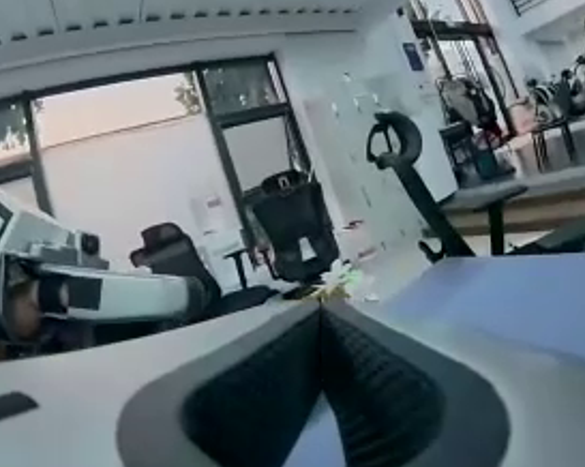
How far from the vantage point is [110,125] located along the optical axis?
2931 mm

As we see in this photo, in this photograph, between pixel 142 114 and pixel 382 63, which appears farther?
pixel 382 63

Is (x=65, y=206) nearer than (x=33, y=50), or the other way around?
(x=33, y=50)

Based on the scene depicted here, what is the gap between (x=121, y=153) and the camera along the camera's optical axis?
9.831 feet

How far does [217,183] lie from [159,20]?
176.1 centimetres

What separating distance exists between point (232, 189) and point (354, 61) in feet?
7.571

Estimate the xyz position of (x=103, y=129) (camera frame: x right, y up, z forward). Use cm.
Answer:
(-190.9, 93.9, 290.3)

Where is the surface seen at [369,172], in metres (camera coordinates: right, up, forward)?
(0.783, 0.603, 3.172)

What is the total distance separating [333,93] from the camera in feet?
9.878

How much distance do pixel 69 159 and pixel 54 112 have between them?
1.646 ft

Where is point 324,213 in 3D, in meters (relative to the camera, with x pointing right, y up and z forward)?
(0.249, 0.154, 2.522)

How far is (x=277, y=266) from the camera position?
2.547 metres

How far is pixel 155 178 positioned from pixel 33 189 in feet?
3.783

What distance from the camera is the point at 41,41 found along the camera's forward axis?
2.164m

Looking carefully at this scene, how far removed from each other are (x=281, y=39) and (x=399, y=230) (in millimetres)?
2574

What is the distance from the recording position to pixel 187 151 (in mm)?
3236

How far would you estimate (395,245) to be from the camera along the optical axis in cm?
329.7

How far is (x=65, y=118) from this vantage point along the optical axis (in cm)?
272.9

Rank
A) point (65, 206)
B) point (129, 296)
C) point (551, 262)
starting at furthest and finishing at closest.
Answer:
point (65, 206), point (551, 262), point (129, 296)

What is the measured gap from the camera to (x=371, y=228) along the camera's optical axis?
10.374 feet

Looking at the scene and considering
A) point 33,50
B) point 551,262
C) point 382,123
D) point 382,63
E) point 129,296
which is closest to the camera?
point 129,296

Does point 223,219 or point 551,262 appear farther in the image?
point 223,219

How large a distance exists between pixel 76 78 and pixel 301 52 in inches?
97.77
